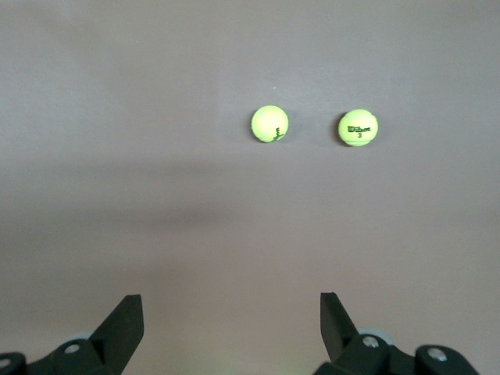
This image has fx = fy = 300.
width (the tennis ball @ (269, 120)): 65 mm
